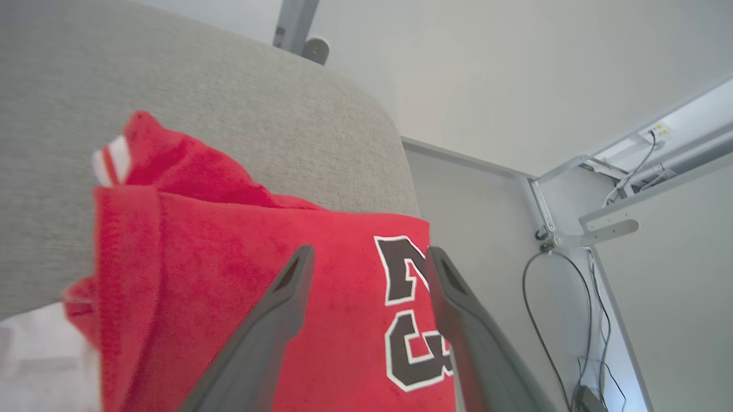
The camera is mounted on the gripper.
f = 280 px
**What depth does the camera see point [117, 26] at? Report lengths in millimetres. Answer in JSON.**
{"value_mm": 222}

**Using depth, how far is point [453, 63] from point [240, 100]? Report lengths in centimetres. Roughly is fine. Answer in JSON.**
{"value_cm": 54}

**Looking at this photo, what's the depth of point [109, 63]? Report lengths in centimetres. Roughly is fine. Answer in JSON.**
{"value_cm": 20}

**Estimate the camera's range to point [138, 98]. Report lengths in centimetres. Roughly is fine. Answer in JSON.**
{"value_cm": 20}

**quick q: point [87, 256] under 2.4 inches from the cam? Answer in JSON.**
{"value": false}

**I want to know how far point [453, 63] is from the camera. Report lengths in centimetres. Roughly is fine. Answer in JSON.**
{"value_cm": 63}

